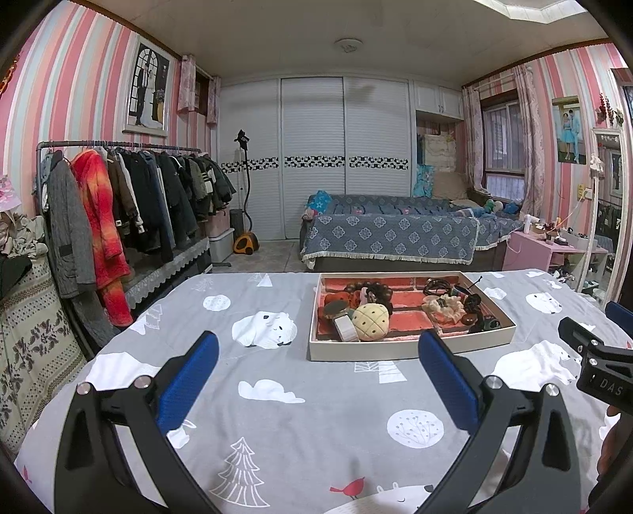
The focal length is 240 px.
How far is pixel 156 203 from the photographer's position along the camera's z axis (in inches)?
53.31

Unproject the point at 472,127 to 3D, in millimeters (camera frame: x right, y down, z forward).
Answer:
(2286, -1933, 2651)

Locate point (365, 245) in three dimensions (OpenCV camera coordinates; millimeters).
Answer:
(329, -94, 1635)

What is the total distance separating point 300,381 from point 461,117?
14.202 feet

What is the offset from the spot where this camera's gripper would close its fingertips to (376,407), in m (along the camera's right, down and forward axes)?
(0.068, 0.133, 0.103)

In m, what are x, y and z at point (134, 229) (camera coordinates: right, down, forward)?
(-1.153, -0.189, 1.215)

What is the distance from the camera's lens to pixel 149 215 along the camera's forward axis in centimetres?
129.8

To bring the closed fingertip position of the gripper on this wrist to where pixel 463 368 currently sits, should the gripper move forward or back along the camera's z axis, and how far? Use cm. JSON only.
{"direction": "back", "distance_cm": 6.0}

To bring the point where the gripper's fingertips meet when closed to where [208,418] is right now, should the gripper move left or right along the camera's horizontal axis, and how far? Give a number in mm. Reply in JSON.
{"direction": "left", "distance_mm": 121}

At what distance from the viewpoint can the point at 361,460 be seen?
16.9 cm

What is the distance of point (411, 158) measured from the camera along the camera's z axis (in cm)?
326.7

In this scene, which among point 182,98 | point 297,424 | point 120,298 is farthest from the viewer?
point 182,98

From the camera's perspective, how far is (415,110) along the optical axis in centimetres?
300.2

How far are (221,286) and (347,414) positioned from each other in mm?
406

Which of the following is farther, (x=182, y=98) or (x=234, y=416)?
(x=182, y=98)

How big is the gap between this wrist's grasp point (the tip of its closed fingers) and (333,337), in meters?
0.250

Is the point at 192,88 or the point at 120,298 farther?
the point at 192,88

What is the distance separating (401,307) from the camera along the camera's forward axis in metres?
0.435

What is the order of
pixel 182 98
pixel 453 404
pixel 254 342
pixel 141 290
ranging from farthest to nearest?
1. pixel 182 98
2. pixel 141 290
3. pixel 254 342
4. pixel 453 404

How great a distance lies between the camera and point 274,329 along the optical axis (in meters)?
0.381

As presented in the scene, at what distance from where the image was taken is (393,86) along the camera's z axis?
2888mm

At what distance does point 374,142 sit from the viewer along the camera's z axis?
126.94 inches

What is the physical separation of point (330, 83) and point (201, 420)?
390.8 cm

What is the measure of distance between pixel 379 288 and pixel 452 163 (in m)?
3.870

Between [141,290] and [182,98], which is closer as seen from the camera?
[141,290]

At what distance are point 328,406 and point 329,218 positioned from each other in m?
1.415

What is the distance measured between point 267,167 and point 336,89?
5.200 ft
